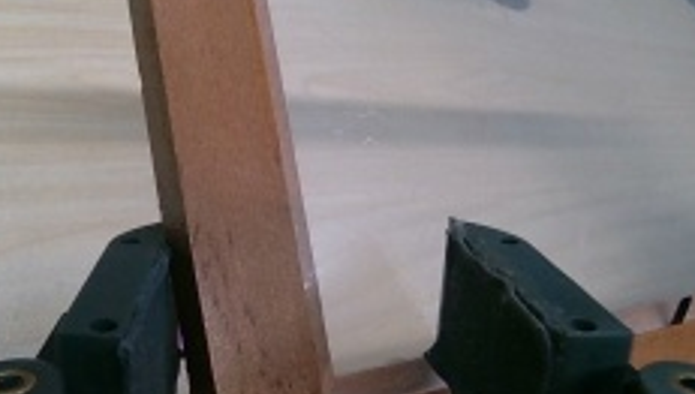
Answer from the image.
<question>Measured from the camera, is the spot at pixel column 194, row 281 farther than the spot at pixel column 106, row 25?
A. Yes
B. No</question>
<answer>B</answer>
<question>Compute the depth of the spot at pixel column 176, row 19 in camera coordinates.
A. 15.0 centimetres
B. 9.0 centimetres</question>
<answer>B</answer>
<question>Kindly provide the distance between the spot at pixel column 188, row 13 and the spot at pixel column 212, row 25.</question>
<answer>0.4 centimetres</answer>
